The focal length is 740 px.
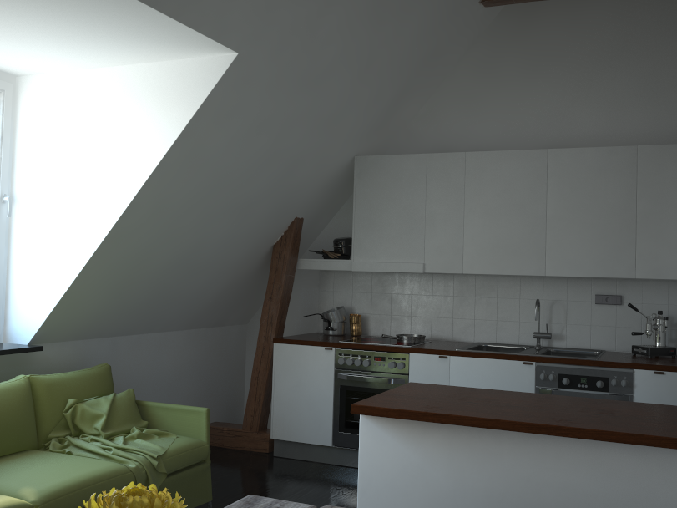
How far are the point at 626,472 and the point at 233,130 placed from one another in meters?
2.89

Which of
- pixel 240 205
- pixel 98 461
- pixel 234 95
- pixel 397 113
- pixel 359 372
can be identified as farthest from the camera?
pixel 397 113

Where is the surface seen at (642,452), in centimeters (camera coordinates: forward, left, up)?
(254, -105, -68)

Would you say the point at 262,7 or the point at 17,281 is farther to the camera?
the point at 17,281

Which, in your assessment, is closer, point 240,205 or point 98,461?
point 98,461

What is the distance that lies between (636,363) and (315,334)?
2589 millimetres

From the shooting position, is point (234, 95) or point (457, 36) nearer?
point (234, 95)

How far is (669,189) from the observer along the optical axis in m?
4.87

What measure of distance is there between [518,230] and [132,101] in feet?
9.09

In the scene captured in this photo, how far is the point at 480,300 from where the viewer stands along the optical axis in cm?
585

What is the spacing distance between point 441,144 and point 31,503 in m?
4.04

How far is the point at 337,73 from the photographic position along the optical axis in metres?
4.79

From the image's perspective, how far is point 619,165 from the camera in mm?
5009

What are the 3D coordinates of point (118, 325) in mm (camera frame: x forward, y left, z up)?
(5100, 1493, -485)

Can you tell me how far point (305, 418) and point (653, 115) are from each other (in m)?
3.42

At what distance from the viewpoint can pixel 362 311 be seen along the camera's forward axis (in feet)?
20.5

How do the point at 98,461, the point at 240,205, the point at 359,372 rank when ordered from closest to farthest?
the point at 98,461 → the point at 240,205 → the point at 359,372

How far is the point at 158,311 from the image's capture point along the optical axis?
17.6 ft

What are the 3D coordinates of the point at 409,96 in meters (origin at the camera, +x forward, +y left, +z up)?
(5.79, -0.56, 1.24)

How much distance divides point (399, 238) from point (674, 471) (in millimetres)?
3355

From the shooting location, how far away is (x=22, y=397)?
4.01m

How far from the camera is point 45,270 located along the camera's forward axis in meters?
4.45

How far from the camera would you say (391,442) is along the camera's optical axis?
292 cm
